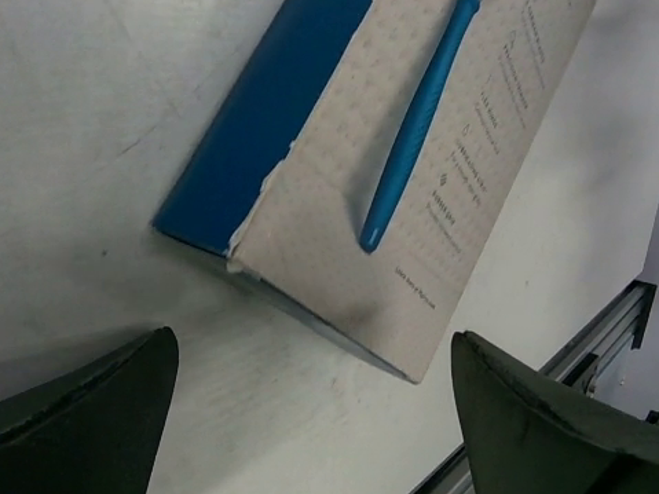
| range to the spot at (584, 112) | 14.3 inches. |
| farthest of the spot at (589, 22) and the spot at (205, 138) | The spot at (589, 22). |
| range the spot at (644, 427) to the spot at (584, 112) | 12.9 inches. |
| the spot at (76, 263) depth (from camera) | 5.0 inches. |
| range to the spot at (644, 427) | 3.2 inches. |
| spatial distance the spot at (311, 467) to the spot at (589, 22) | 11.9 inches. |
